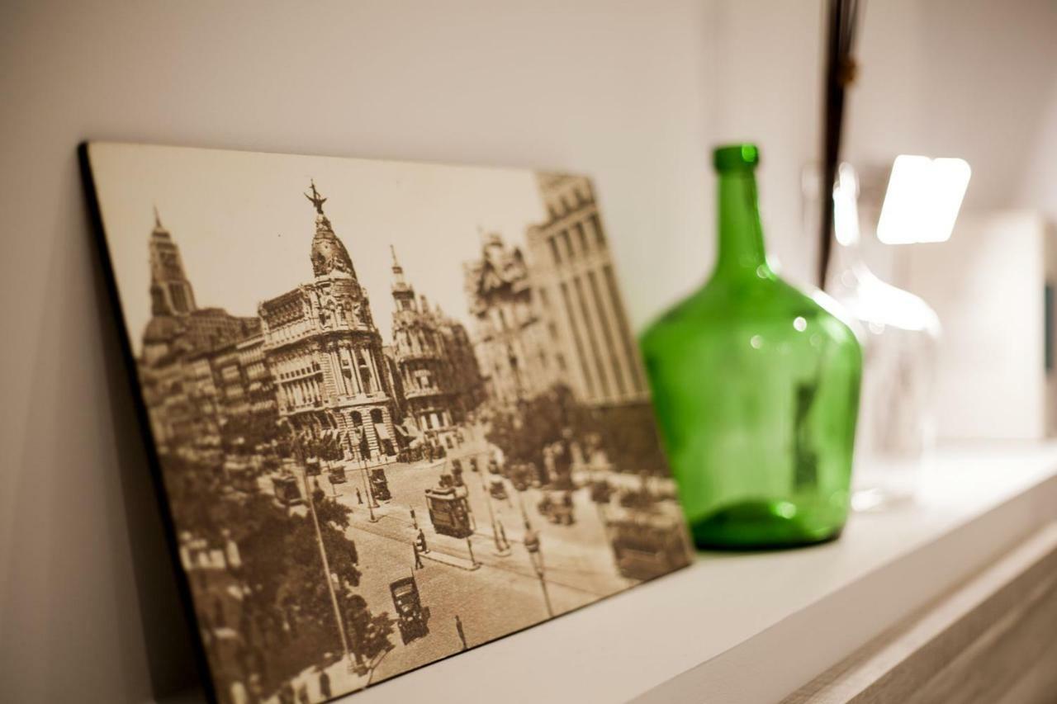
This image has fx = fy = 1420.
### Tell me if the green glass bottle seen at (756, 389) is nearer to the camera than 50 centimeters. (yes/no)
No.

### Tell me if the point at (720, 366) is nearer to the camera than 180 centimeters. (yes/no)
Yes.

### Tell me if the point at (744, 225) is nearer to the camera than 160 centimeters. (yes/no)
Yes.

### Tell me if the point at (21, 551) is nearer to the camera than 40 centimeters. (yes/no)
No.

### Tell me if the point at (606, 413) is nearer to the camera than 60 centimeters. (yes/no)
No.

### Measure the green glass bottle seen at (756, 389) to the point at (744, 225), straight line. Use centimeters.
My estimate is 12.7 centimeters.

